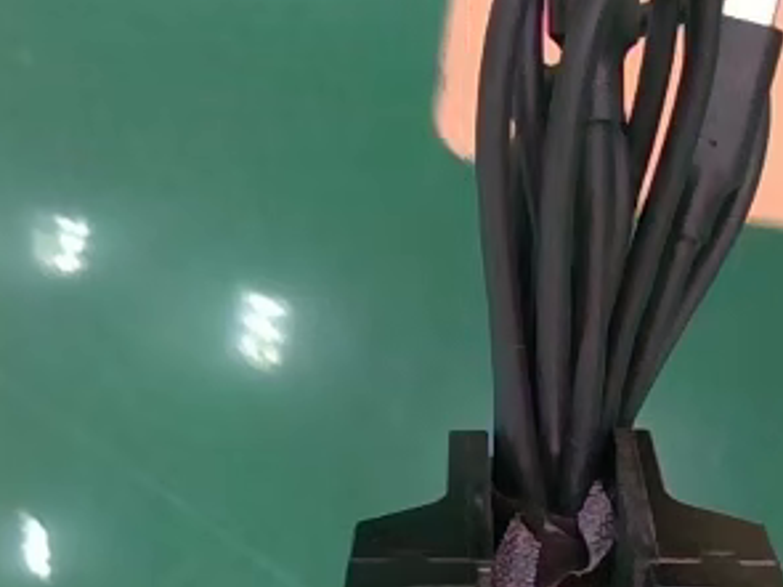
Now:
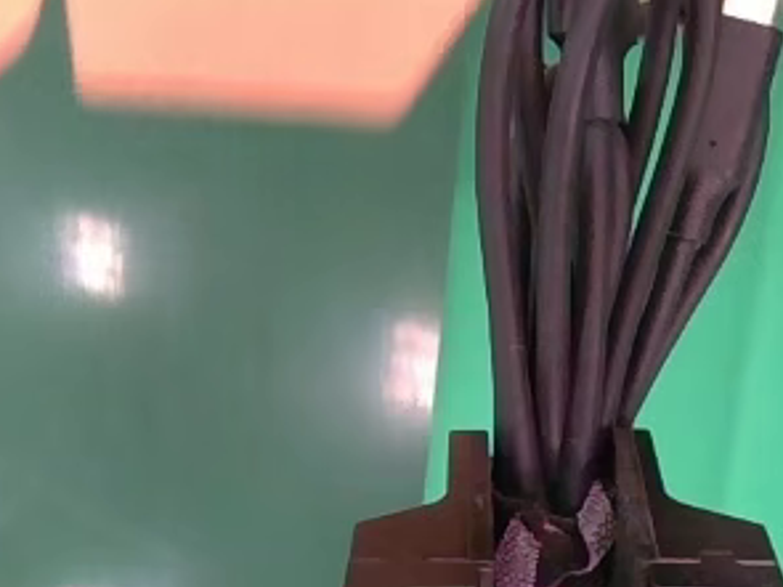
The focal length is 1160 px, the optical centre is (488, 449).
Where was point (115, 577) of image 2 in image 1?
out of view
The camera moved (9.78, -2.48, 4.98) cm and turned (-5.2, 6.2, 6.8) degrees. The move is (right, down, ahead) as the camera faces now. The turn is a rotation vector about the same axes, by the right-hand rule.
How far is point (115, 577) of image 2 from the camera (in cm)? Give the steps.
Same point in image 1: out of view, so can't triangulate
Depth by eye ~ 52.2 cm
